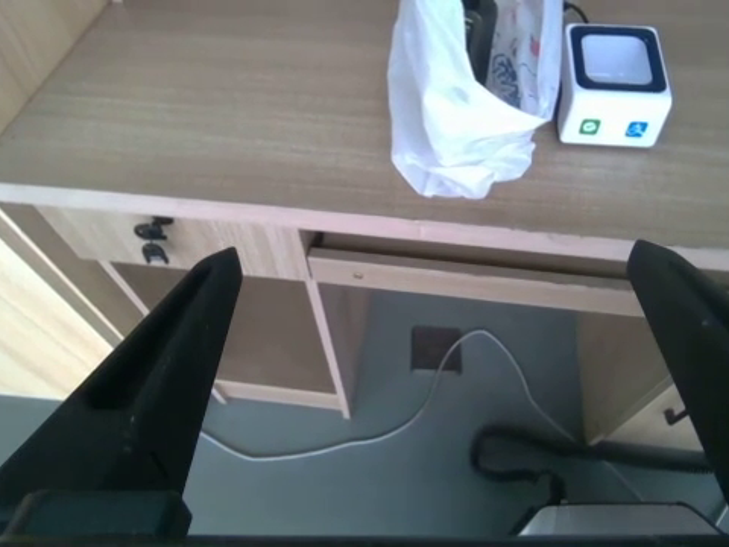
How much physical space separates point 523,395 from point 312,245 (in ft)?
2.329

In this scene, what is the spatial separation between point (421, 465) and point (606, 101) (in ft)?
2.519

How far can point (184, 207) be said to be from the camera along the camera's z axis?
478mm

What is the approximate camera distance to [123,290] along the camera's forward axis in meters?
0.724

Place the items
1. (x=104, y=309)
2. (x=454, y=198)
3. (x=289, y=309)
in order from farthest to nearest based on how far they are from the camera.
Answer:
(x=289, y=309) → (x=104, y=309) → (x=454, y=198)

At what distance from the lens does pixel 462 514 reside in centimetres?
93.8

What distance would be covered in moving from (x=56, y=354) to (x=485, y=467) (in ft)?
2.594

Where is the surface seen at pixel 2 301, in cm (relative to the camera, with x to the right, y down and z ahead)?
(-47.9, 3.8, 68.2)

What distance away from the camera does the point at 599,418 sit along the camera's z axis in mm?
954

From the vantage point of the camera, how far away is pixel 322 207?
0.462 meters

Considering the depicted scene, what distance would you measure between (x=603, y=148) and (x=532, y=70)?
11.6cm

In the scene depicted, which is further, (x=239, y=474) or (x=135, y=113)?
(x=239, y=474)

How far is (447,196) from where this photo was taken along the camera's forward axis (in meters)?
0.459

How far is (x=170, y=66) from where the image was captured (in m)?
0.592

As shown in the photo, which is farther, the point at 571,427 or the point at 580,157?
the point at 571,427

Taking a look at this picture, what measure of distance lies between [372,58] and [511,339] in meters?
0.756

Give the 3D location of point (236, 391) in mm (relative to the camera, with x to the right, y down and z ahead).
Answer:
(-265, 244, 1046)

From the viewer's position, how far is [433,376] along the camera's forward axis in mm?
1099

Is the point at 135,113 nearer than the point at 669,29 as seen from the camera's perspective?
Yes

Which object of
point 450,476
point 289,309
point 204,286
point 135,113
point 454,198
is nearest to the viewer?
point 204,286

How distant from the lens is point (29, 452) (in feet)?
0.249

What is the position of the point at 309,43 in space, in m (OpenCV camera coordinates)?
(-0.067, -0.275, 0.612)

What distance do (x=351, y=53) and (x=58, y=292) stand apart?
1.521ft
